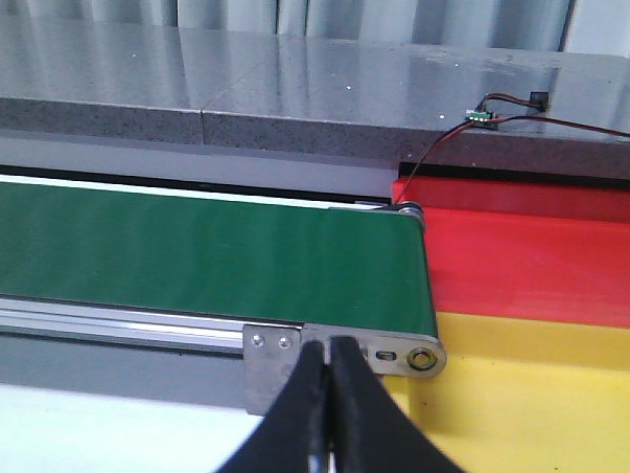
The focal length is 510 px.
What planar move lines the claw up with the yellow tray at <536, 398>, no forward motion?
right 134 mm, down 146 mm

gripper to the red tray at <536, 257>: go left or go right?
right

How much more must the gripper move forward for its fingers to be level with the yellow tray at <536, 398>?
approx. 185 mm

What's the remaining forward stroke to the red tray at <536, 257>?
approx. 368 mm

